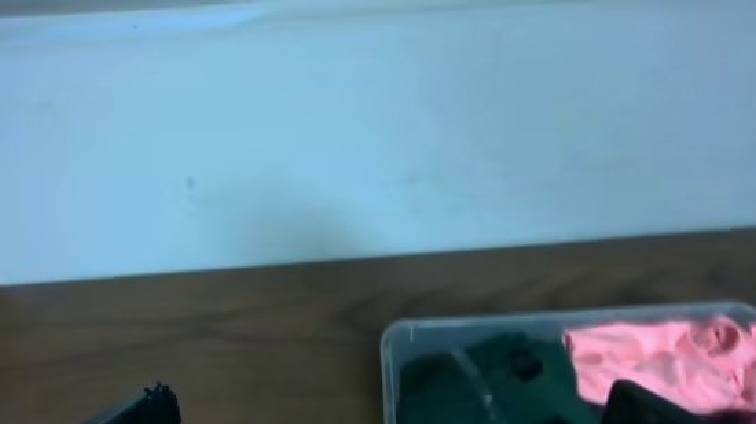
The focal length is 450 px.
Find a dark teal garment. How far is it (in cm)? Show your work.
Location: (483, 391)
Edges: (397, 411), (575, 386)
Apparent size = √((575 - 397)² + (411 - 386)²) = 180 px
Actual size ≈ 15.6 cm
Depth = focal length · actual size / apparent size = 450 · 15.6 / 180 = 39.0 cm
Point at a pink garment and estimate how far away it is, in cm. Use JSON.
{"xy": [712, 365], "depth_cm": 42.2}
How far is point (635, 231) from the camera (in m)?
0.693
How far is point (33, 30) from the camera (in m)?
0.410
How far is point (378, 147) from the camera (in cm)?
53.3
